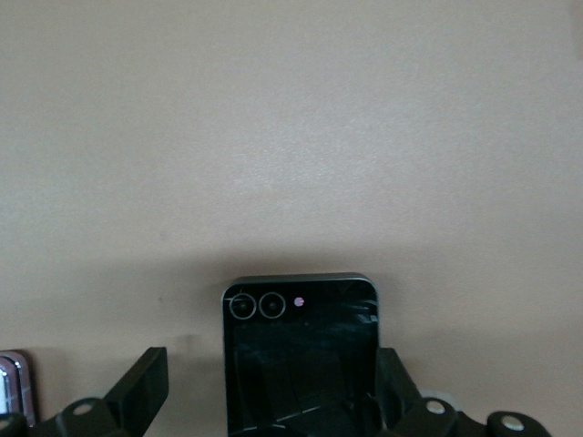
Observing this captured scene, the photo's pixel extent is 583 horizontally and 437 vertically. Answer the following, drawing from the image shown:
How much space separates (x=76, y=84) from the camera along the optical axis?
0.169 metres

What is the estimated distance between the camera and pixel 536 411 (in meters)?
0.171

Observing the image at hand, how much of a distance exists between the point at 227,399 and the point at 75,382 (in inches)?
3.17

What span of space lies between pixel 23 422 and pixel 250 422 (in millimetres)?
85

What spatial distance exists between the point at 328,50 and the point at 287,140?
1.86 inches

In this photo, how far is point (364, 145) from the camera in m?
0.170

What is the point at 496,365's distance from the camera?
17.1 centimetres

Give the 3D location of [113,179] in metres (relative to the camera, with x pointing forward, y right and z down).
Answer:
(0.171, -0.088, -0.021)

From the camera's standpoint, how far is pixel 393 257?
0.171 metres

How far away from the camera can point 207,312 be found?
17.2cm

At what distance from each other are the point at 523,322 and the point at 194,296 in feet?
0.528

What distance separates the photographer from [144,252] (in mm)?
171

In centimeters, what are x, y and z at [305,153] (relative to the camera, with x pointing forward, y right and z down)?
(17.0, 0.5, -3.3)

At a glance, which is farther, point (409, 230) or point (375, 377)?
point (409, 230)

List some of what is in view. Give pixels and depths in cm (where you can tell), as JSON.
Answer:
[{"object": "pale phone", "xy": [11, 387]}, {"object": "small squarish black phone", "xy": [301, 350], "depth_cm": 15.3}]

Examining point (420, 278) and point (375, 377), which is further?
point (420, 278)

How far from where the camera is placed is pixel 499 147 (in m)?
0.169
